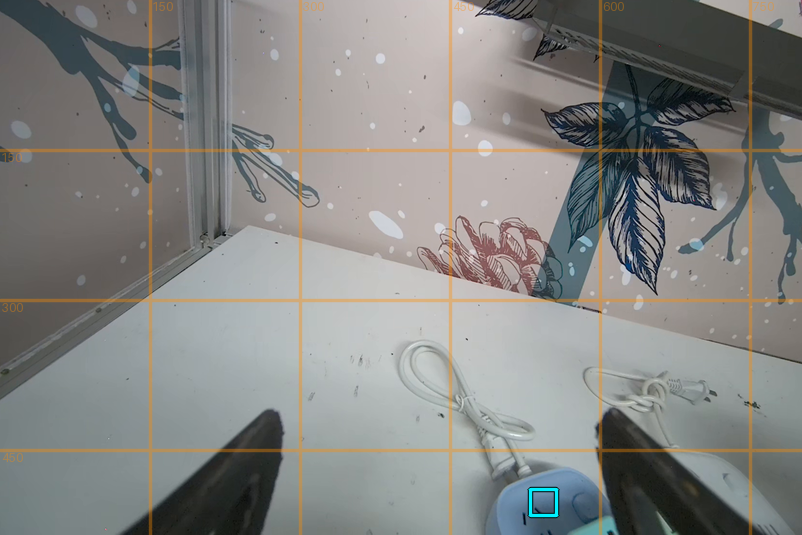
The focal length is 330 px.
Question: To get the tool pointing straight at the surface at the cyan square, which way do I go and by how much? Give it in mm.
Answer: 77mm right; 177mm down

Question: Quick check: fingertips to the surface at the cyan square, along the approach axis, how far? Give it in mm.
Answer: 68mm

